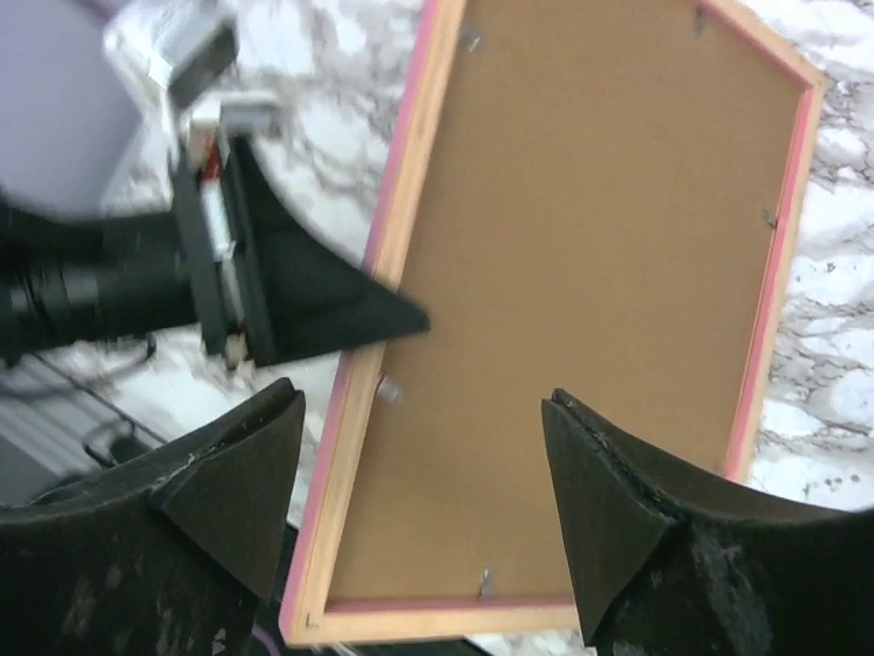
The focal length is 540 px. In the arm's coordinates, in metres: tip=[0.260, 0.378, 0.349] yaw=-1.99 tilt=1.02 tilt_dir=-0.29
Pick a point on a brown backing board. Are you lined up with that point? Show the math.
Brown backing board: pixel (590, 245)
Spot straight below the gripper: (487, 403)
Error right in the picture ≈ 0.059 m
Error up in the picture ≈ 0.090 m
Picture right, in the arm's axes = (cos(yaw), sin(yaw)) = (cos(-1.99), sin(-1.99)) = (-0.407, -0.913)
Picture up, in the arm's axes = (-sin(yaw), cos(yaw)) = (0.913, -0.407)
Move = error right · picture right + error up · picture up = 0.059 · (-0.407, -0.913) + 0.090 · (0.913, -0.407) = (0.058, -0.090) m
New position = tip + move = (0.260, 0.378) + (0.058, -0.090) = (0.318, 0.288) m
Distance to move = √(0.058² + (-0.090)²) = 0.107 m
Lined up (within 0.02 m)? 0.107 ≥ 0.02, so no
